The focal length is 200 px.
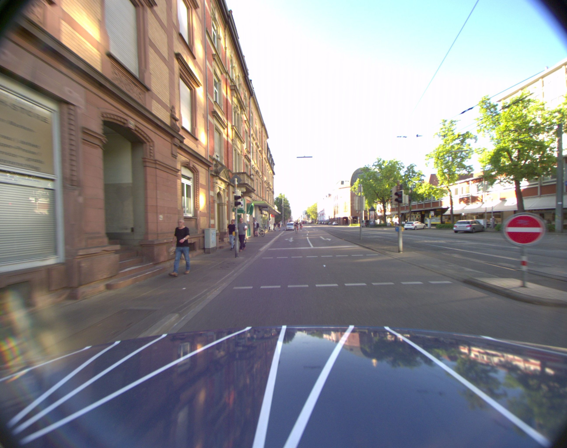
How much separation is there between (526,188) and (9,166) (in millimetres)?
40965

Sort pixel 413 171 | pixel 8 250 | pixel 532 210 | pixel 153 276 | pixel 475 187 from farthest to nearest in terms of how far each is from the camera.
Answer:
pixel 413 171 → pixel 475 187 → pixel 532 210 → pixel 153 276 → pixel 8 250

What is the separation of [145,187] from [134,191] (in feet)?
1.33

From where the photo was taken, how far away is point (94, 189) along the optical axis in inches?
175

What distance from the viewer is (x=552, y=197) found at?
22318mm

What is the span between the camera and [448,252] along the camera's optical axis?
970 cm

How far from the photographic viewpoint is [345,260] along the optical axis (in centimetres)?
890

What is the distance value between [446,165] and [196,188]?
36.1 m

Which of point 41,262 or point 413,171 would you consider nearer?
point 41,262

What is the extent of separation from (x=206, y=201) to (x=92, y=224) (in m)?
6.37

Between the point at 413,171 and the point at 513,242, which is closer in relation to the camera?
the point at 513,242

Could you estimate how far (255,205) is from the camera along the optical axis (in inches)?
903

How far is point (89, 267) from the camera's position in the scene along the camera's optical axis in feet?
13.7

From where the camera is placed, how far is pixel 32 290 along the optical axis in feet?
11.4

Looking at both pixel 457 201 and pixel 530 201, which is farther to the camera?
pixel 457 201

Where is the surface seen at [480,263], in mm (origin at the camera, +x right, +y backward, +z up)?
(7317, -7430, -1374)

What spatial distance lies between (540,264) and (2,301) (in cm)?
1397

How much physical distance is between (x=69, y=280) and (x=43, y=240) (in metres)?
0.87

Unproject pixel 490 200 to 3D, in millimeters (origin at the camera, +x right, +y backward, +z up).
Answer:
(30311, -29315, 3830)

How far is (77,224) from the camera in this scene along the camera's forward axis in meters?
4.05

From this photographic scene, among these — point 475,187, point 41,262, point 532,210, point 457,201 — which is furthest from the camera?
point 457,201

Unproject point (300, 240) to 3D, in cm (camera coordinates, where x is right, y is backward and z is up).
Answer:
(159, -1933, -139)

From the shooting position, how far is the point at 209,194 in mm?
10916
